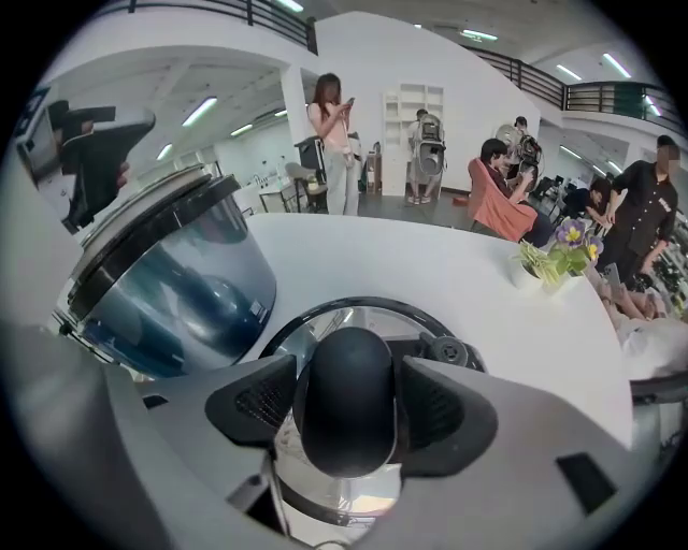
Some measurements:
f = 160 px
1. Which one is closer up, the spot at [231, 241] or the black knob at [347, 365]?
black knob at [347, 365]
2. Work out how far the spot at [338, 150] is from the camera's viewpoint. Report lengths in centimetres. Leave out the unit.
126.5
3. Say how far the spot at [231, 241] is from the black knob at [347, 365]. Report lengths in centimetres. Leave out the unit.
19.5
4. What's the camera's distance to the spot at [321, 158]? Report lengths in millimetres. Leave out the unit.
1905
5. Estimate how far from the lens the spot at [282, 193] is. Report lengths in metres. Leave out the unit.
2.110
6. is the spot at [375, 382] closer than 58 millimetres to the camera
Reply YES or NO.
NO
